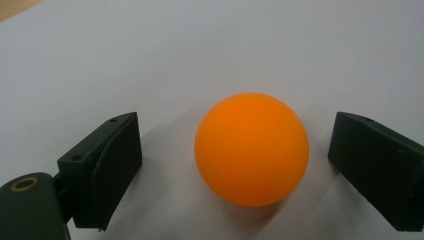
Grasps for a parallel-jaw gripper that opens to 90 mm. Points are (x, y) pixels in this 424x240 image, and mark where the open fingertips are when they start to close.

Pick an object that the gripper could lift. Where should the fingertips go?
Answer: [[178, 131], [321, 191]]

